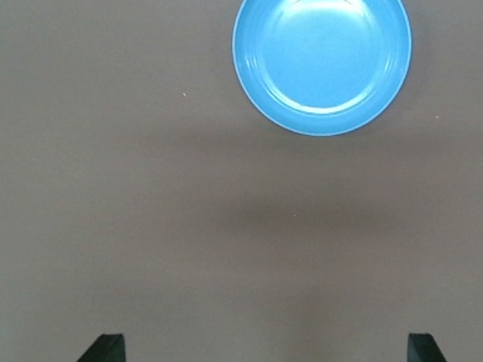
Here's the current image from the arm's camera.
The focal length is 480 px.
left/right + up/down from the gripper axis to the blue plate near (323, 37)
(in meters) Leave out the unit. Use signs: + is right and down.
(0.038, -0.171)
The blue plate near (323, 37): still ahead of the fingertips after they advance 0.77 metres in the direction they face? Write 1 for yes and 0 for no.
0
